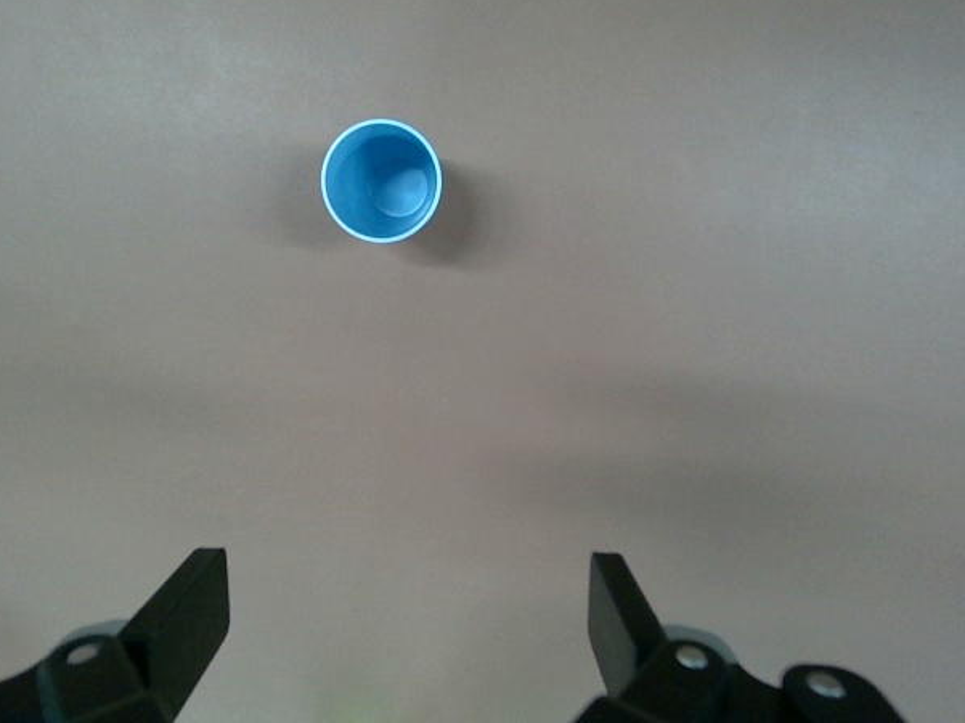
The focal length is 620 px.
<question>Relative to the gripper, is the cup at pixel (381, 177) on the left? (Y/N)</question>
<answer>Y</answer>
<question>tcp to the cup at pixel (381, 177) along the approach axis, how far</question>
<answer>0.359 m.</answer>
